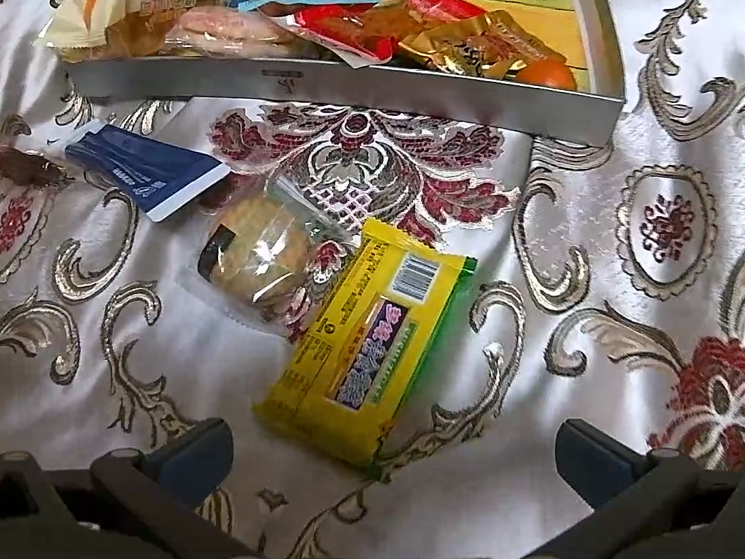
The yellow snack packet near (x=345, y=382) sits 205 mm from the camera.
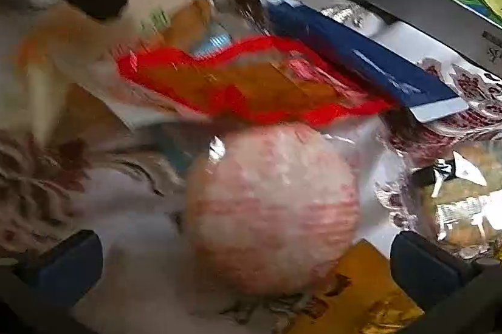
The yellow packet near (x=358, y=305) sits 167 mm from the camera.
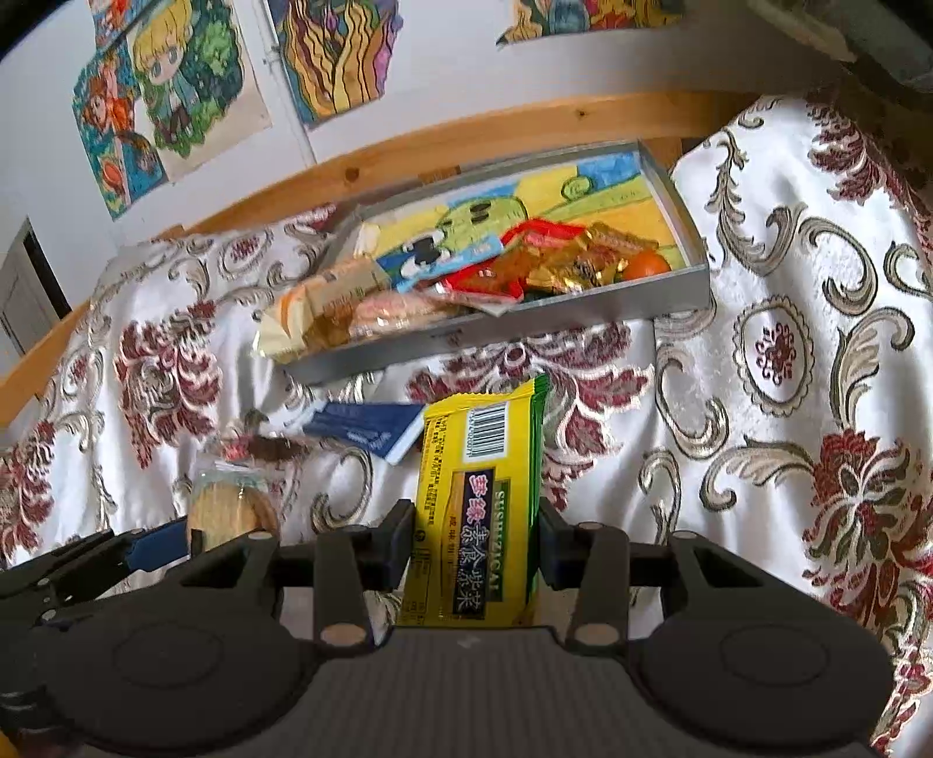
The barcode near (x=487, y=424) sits 146 mm from the camera.
